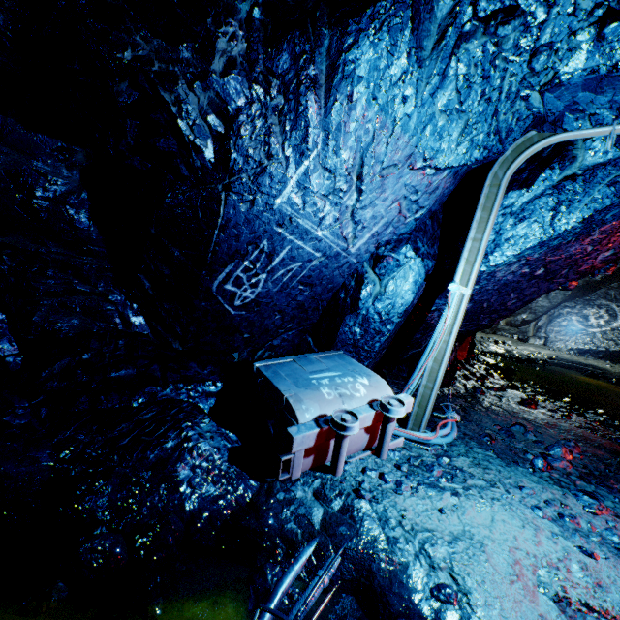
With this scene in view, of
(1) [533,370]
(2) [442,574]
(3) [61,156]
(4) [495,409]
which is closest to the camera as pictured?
(2) [442,574]

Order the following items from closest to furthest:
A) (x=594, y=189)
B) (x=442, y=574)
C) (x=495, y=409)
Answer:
(x=442, y=574), (x=594, y=189), (x=495, y=409)

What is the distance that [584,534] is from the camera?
8.91 ft

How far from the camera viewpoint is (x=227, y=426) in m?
3.44

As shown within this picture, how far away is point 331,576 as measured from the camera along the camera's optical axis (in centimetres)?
207

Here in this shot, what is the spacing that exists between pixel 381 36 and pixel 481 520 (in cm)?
395

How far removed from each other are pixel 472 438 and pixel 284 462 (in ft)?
9.13

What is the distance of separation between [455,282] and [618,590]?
2.83 m

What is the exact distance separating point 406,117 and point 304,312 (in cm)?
248

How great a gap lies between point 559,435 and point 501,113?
4.77m

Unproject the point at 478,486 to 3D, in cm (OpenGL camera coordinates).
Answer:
(170, -179, -314)

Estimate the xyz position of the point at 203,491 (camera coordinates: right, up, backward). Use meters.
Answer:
(-0.83, -1.43, -2.44)

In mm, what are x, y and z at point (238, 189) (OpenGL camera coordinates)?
(-621, 1052, -2705)

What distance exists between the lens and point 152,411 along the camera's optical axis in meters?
2.87

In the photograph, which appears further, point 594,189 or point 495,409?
point 495,409

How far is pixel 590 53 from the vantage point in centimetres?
242

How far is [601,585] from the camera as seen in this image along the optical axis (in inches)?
89.0

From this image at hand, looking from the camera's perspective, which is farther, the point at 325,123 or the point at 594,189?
the point at 594,189

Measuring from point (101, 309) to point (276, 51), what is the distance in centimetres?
301

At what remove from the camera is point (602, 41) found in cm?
226

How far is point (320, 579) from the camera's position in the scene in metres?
1.98

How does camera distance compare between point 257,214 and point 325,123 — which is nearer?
point 325,123

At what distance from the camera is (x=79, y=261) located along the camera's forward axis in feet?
10.5
